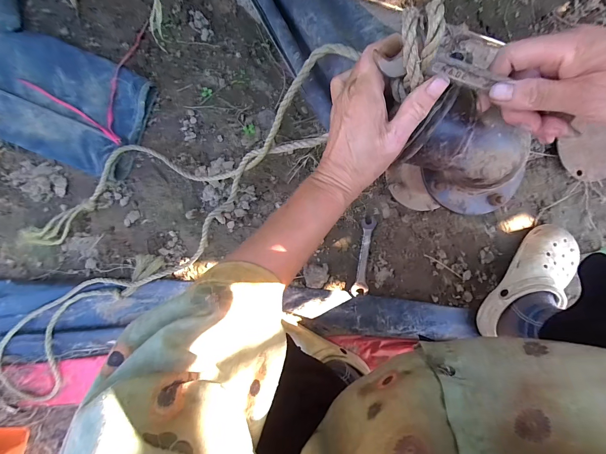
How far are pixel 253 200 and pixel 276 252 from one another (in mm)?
347

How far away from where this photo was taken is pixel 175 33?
1.737 feet

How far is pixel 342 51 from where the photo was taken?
27.6cm

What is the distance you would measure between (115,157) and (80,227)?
173 mm

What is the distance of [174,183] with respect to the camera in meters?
0.555

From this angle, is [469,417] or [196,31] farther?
[196,31]

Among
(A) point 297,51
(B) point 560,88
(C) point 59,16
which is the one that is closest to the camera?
(B) point 560,88

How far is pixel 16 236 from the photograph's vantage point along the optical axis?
558 mm

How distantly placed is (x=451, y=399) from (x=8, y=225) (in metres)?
0.762

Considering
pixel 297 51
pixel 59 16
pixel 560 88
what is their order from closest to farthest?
1. pixel 560 88
2. pixel 297 51
3. pixel 59 16

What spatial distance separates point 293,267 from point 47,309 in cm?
57.8

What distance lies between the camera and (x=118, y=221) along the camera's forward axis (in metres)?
0.571

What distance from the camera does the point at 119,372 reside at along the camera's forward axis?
179 millimetres

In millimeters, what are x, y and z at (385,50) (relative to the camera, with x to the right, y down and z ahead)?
(64, -137, 224)

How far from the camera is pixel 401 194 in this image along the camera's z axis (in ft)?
1.851

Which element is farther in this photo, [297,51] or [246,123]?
[246,123]

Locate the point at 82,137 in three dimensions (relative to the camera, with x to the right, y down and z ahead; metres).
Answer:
(-0.405, -0.164, 0.529)

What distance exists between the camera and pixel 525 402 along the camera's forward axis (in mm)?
198

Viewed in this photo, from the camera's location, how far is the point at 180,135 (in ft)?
1.785

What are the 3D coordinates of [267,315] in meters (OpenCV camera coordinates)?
(-0.029, 0.073, 0.238)

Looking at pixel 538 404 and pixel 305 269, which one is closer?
pixel 538 404

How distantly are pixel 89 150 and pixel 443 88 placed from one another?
0.597 meters

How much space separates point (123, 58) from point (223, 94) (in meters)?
0.189
